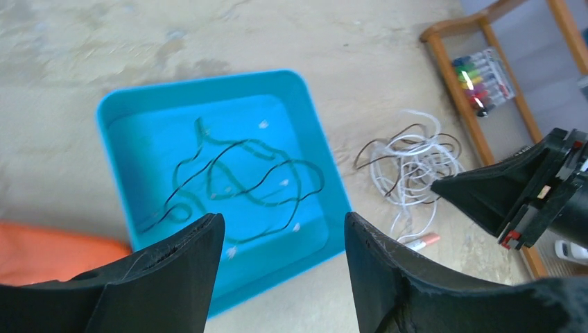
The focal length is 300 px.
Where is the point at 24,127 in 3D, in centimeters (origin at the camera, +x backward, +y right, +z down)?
(-23.9, -22.2, -3.4)

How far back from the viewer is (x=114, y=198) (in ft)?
0.83

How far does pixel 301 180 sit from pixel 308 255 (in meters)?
0.08

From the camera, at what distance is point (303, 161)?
13.35 inches

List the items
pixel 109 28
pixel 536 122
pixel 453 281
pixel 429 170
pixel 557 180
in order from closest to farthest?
pixel 453 281 → pixel 557 180 → pixel 109 28 → pixel 429 170 → pixel 536 122

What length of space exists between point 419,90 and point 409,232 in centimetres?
22.1

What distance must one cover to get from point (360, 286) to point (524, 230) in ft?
0.72

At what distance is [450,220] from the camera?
0.43m

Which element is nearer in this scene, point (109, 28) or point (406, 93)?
point (109, 28)

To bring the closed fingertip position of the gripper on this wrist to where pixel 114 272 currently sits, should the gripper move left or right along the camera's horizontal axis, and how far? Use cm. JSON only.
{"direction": "left", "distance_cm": 3.8}

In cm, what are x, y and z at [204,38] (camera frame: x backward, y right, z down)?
(-32.5, -10.3, -14.3)

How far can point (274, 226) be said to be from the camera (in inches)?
12.14

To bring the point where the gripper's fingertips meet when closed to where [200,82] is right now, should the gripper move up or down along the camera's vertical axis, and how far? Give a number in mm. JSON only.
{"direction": "up", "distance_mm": 99}

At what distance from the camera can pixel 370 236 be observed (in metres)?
0.11

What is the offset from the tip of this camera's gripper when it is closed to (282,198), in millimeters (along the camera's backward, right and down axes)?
(-171, -9, 6)

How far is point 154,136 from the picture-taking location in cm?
27.6

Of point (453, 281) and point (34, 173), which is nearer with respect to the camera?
point (453, 281)

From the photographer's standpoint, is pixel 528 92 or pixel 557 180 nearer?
pixel 557 180

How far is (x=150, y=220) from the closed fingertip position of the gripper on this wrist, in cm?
16.6

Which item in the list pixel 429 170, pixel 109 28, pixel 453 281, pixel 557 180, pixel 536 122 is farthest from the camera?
pixel 536 122

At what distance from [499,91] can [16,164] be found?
634 millimetres

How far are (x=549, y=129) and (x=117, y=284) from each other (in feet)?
2.31

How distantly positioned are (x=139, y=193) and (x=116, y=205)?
0.02 meters

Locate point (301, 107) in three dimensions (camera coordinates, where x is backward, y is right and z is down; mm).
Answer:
(-311, 4, -65)

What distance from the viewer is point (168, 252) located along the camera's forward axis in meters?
0.09

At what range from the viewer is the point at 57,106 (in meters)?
0.25

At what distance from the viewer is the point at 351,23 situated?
429 millimetres
